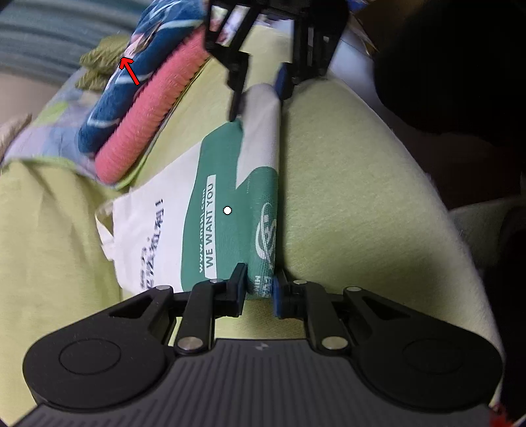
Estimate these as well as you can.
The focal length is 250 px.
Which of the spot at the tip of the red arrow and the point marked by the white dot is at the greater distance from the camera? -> the spot at the tip of the red arrow
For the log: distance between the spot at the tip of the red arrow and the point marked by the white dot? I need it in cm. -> 66.5 cm
